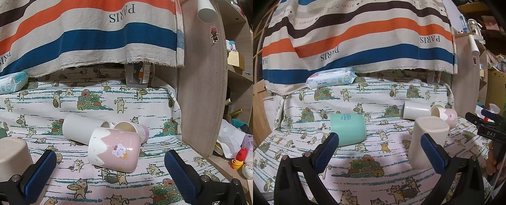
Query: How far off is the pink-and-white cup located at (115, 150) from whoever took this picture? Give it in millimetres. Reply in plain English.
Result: Maybe 215 millimeters.
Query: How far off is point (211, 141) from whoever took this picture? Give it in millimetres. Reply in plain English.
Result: Maybe 283 millimeters.
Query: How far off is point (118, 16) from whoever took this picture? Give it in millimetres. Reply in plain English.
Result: Maybe 365 millimeters.
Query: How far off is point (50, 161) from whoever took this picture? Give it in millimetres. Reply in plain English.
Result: Maybe 82 millimeters.
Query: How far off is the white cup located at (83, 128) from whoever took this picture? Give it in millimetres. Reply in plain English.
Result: Maybe 310 millimeters.
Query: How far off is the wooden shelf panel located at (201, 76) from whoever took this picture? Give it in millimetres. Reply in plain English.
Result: Maybe 324 millimeters.
